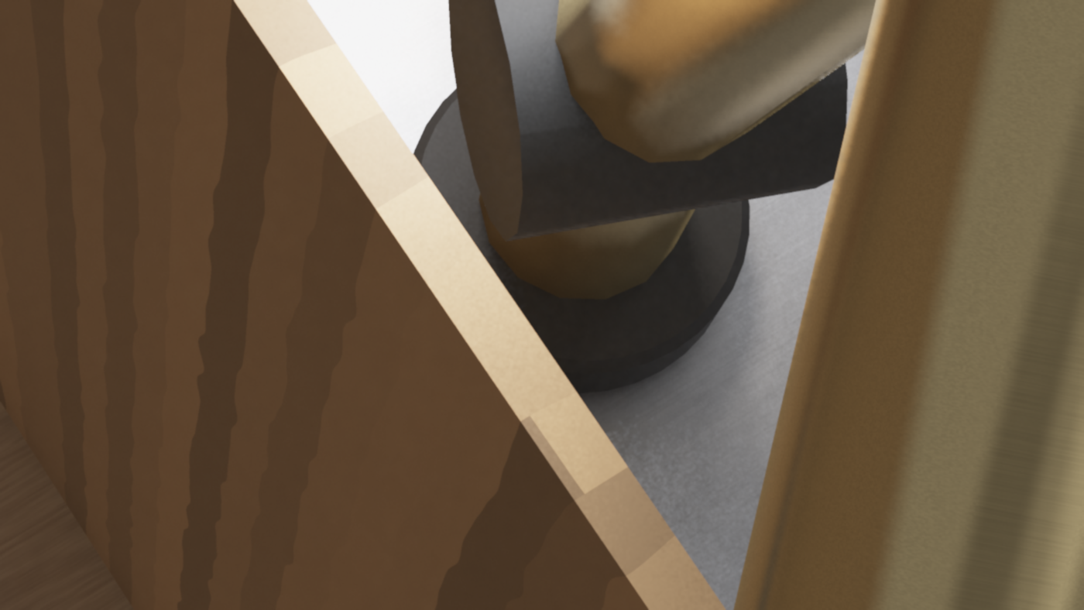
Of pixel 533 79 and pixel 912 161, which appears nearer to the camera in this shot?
pixel 912 161

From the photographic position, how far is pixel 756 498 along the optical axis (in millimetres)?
1119

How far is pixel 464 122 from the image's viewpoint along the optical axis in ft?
3.320

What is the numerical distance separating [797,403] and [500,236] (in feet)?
1.826

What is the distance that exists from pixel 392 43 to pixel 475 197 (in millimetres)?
90

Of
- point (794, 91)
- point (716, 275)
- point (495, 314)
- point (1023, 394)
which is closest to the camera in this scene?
point (1023, 394)

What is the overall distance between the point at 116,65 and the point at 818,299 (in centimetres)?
63.0

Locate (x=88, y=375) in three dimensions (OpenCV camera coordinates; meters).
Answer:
(-0.252, 0.039, 1.604)

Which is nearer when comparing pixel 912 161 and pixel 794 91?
pixel 912 161

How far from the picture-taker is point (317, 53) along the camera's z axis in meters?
0.913

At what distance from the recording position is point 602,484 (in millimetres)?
882

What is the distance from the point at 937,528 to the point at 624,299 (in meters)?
0.594

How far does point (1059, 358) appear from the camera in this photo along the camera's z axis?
501mm

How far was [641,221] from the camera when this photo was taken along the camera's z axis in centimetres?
101.5

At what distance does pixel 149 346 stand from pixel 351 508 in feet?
0.805

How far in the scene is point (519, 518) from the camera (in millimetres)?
949

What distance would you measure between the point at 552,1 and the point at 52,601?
3.795ft

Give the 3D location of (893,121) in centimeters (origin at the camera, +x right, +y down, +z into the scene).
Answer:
(6.2, -3.3, 51.2)

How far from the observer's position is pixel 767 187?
0.969 metres

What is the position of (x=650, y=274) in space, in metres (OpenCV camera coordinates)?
(0.041, -0.012, 1.099)

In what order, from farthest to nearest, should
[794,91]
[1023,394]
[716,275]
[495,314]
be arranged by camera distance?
[716,275], [495,314], [794,91], [1023,394]

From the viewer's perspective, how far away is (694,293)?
110.4 centimetres
